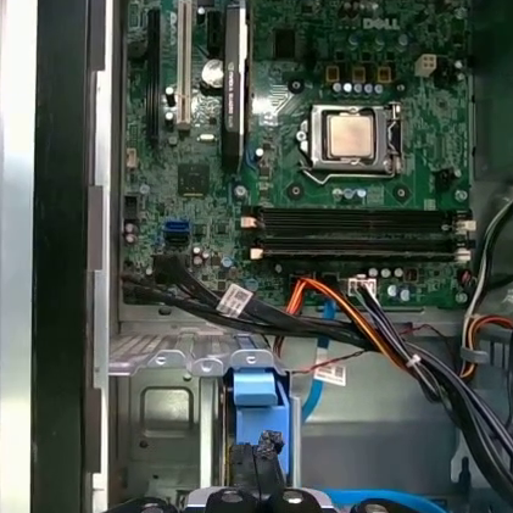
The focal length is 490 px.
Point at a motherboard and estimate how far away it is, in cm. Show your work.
Pixel: (299, 146)
Opposite edges: (126, 142), (469, 142)
Size in the image = 469 - 126 = 343 px
Physical size ≈ 24.2 cm
Depth = focal length * physical size / size in the image = 490 * 24.2 / 343 = 34.6 cm
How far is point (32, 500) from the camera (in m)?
0.173
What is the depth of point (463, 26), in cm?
34.4
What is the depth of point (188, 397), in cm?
34.5
